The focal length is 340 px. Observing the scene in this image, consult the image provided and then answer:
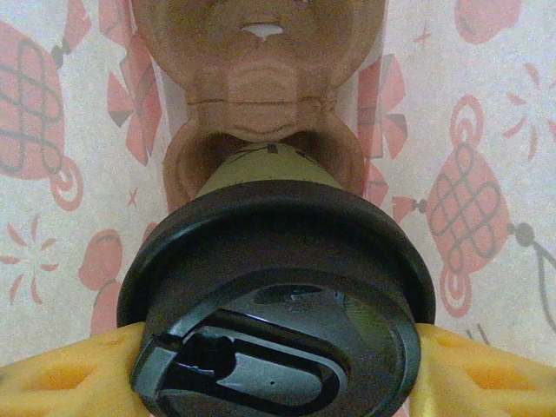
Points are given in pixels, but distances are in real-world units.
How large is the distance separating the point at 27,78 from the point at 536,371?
12.8 cm

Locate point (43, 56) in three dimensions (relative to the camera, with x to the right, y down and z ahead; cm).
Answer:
(-6.0, -4.0, 8.7)

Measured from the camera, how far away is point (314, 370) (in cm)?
7.9

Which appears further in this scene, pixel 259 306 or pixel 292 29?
pixel 292 29

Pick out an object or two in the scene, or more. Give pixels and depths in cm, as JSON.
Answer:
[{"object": "brown pulp cup carrier", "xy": [261, 87], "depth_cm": 16.0}, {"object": "takeout coffee", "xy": [278, 296], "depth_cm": 7.3}]

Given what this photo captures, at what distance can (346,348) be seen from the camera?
0.08 meters

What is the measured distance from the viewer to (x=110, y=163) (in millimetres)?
123

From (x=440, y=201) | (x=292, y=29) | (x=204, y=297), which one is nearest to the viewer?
(x=204, y=297)

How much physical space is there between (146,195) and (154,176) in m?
0.01

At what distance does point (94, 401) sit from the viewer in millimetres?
63

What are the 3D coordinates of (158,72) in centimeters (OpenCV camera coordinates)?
(-6.3, -7.4, 18.0)

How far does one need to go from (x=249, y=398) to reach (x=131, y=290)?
39mm

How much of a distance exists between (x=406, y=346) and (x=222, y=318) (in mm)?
41

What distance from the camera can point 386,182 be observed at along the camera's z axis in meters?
0.16

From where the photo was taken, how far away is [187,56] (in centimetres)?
15.4

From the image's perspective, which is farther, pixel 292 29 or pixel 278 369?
pixel 292 29

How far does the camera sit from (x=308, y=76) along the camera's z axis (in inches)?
6.42

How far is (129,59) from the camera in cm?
14.1
